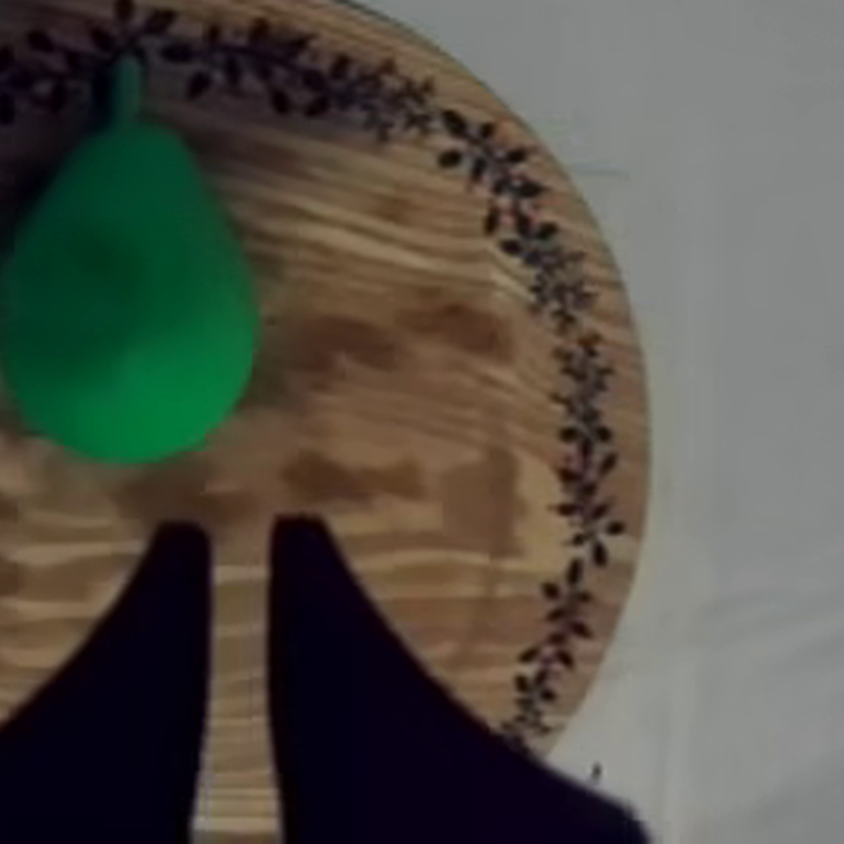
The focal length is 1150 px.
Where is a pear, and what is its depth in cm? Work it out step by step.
Pixel: (121, 300)
Edge pixels: (47, 437), (208, 185)
Span in pixels = sqrt((208 - 47)^2 + (437 - 185)^2) = 299 px
Physical span ≈ 6.7 cm
Depth = focal length * physical span / span in pixels = 1150 * 6.7 / 299 = 25.8 cm
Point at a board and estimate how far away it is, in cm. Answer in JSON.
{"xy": [426, 402], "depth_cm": 32.5}
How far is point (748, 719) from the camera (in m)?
0.398
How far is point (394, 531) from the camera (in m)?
0.328
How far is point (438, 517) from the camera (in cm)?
33.2
